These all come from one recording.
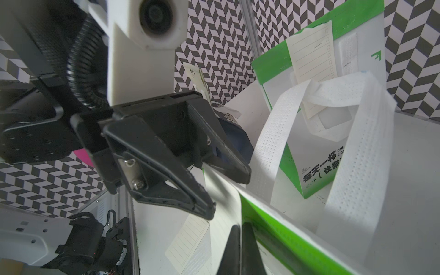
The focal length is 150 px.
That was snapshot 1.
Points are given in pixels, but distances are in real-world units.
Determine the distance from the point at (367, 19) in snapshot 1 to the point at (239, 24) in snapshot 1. 49.3 cm
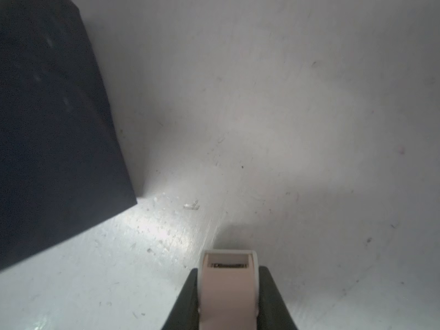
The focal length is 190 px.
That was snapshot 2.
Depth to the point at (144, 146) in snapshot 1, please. 9.6 cm
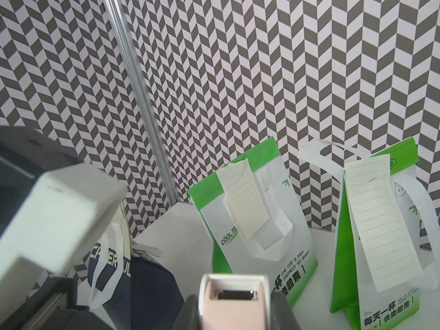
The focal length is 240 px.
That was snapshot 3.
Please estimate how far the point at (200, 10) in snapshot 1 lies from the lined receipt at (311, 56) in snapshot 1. 46.7 cm
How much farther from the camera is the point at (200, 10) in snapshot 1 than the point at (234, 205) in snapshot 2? 40.9 cm
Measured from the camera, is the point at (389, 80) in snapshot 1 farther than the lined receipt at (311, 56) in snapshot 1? yes
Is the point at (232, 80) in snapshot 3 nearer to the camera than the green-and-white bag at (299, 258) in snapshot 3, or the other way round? the green-and-white bag at (299, 258) in snapshot 3
